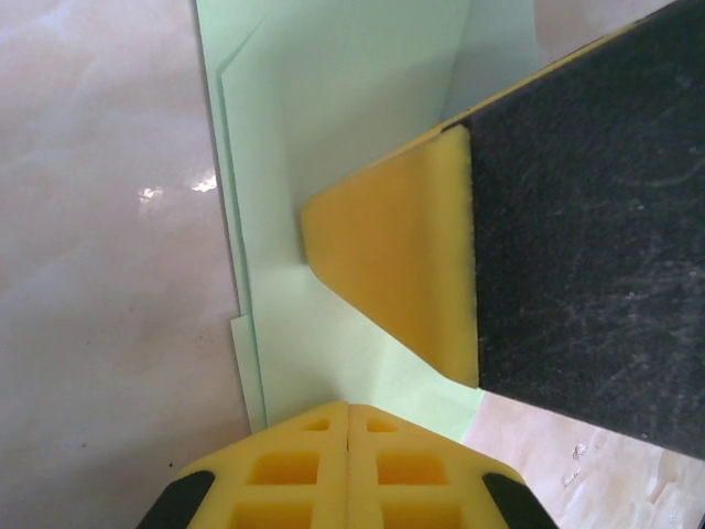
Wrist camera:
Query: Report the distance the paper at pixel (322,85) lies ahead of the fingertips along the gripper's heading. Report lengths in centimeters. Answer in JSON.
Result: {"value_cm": 2.2}
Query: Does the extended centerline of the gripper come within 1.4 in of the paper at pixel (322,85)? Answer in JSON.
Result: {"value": false}
